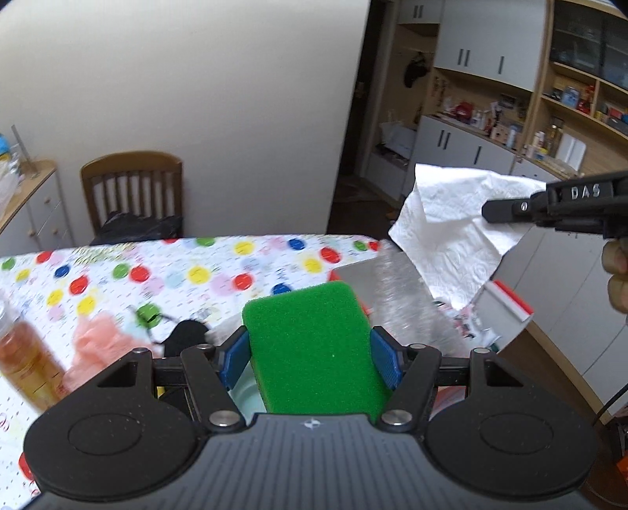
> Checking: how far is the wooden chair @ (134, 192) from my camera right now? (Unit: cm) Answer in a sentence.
Seen from the camera, the wooden chair @ (134, 192) lies at a depth of 101.8 cm.
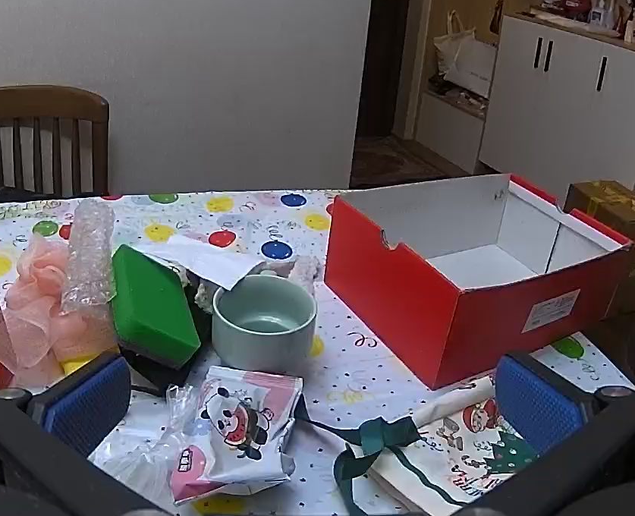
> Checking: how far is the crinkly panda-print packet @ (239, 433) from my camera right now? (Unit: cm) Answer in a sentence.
Seen from the camera, the crinkly panda-print packet @ (239, 433) lies at a depth of 40.2 cm.
